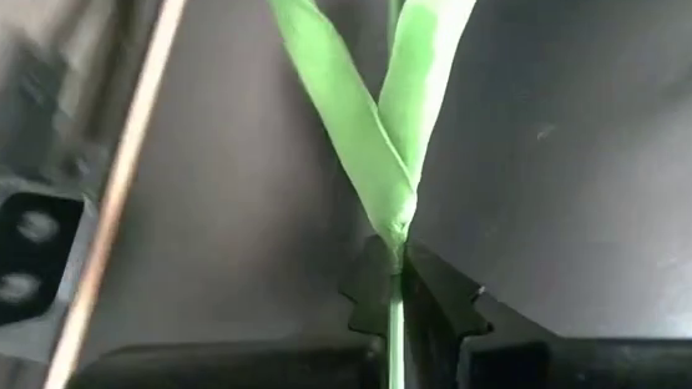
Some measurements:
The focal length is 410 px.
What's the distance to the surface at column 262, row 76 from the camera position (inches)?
6.3 in
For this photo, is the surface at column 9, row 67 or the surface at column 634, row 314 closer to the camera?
the surface at column 9, row 67
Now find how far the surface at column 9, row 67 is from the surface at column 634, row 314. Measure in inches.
9.3 in
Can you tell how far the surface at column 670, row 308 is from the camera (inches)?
6.5 in
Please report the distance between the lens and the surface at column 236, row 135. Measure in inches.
6.2 in
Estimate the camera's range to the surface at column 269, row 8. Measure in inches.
6.4 in
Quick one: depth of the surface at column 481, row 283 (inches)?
6.3 in
